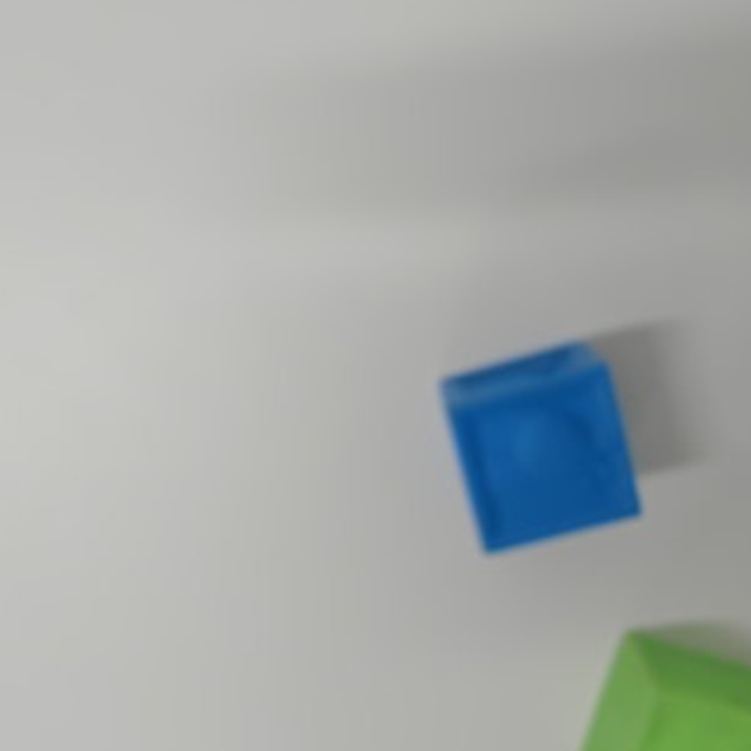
If the image were spun half a turn in its own plane, would the bright green translucent plastic cube at (690,749) lie to the left or right of the blue plastic cube at (534,419)?
left
To tow the bright green translucent plastic cube at (690,749) toward the nearer side edge of the picture, do you pull it right?
yes
If this image were displayed normally, would the blue plastic cube at (534,419) show up on the left or right half?
right
